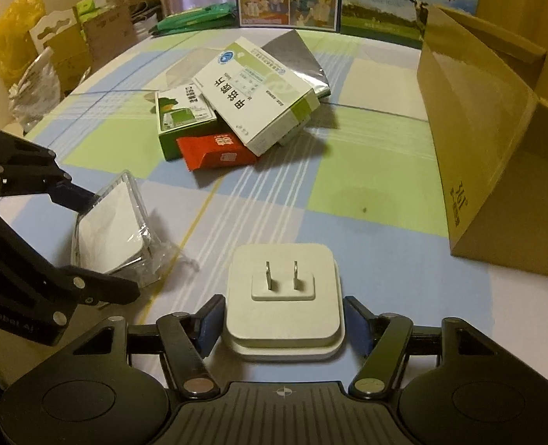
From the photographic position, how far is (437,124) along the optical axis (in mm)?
262

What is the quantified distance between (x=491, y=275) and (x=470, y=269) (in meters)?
0.020

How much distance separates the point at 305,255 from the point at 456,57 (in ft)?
0.741

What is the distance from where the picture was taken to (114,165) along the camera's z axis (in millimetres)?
270

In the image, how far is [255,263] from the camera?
143 millimetres

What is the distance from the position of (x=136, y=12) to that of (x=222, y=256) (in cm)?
162.4

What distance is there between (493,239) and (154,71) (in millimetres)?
520

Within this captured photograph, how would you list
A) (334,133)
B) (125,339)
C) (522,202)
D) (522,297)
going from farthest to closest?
(334,133)
(522,297)
(522,202)
(125,339)

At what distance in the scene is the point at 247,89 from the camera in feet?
0.785

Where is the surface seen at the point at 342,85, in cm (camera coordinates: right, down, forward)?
(8.9, -18.3, 35.2)

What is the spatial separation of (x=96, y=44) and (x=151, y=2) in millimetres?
573

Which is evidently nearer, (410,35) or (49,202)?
(49,202)

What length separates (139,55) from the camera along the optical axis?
0.497m

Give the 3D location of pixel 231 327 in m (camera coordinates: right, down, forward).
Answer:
(-0.019, 0.046, 0.122)

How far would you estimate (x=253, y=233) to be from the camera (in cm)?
20.7

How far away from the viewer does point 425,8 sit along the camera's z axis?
40.1 cm

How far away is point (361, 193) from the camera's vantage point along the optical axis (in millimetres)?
229

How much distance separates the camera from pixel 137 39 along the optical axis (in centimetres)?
117.7

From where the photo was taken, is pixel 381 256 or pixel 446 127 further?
pixel 446 127

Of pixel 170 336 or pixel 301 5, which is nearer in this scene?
pixel 170 336

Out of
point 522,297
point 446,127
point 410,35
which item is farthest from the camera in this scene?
point 410,35

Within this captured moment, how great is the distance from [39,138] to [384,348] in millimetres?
510

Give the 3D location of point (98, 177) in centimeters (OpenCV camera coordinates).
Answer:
(-18.1, -4.8, 26.0)
